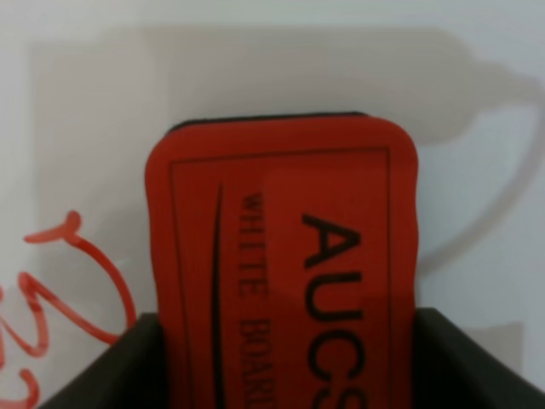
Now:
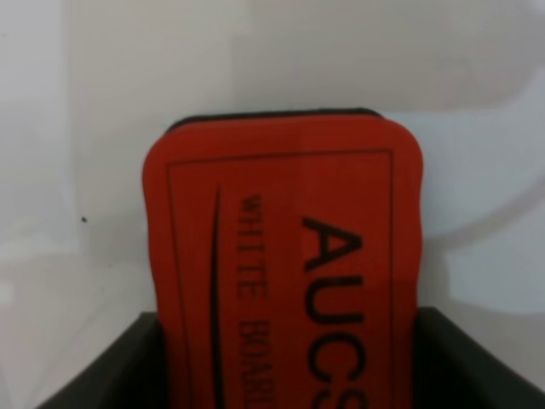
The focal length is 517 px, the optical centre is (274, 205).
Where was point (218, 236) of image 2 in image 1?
moved
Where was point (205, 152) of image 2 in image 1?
moved
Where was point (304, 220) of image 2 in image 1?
moved
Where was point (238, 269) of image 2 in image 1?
moved
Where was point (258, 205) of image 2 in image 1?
moved
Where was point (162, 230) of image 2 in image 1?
moved
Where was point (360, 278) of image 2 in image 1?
moved
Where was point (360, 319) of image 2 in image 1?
moved
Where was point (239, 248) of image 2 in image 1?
moved
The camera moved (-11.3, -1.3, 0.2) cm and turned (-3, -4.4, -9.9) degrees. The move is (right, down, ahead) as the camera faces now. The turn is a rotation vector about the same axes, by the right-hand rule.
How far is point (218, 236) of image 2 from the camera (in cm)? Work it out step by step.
Match in image 1: it moved, so can't triangulate
Depth ≈ 10.5 cm
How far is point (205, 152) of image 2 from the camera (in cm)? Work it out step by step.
Match in image 1: it moved, so can't triangulate
Depth ≈ 10.2 cm
